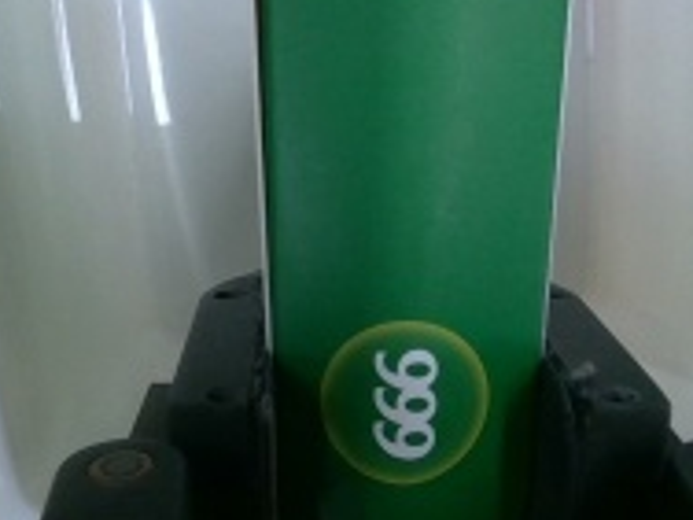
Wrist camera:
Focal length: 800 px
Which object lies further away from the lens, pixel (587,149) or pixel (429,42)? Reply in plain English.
From the camera's viewpoint, the farther of pixel (587,149) and pixel (429,42) is pixel (587,149).
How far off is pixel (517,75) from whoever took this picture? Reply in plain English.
Pixel (517,75) appears at a camera distance of 3.1 inches.
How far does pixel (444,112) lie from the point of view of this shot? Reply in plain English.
Looking through the camera, pixel (444,112) is about 3.1 inches away.
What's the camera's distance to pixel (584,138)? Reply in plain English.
From the viewpoint of this photo, pixel (584,138) is 10.6 inches away.
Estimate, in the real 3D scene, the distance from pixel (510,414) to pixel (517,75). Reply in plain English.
The vector from pixel (510,414) to pixel (517,75) has a length of 1.4 inches.
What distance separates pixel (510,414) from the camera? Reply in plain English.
The distance between the lens and pixel (510,414) is 3.4 inches.
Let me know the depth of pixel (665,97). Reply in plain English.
The distance from the camera to pixel (665,97) is 9.6 inches.
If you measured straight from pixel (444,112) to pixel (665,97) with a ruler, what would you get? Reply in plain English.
From pixel (444,112) to pixel (665,97) it is 7.5 inches.
